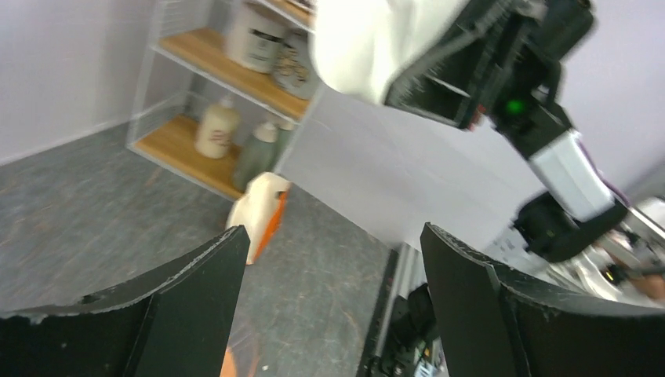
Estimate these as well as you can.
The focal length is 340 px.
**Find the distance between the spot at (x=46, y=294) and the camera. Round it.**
Looks like 0.46 m.

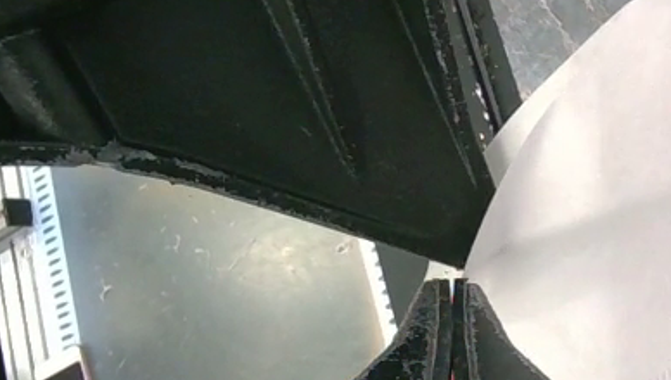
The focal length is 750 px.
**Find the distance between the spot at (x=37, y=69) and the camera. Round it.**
Looks like 0.11 m.

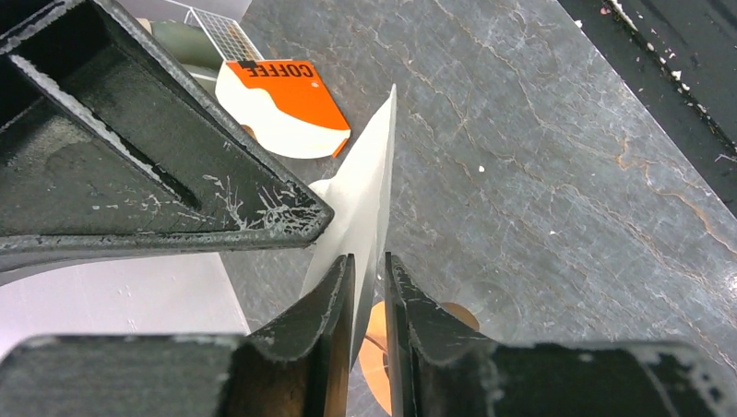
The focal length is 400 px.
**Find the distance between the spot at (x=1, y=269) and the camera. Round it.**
Looks like 0.09 m.

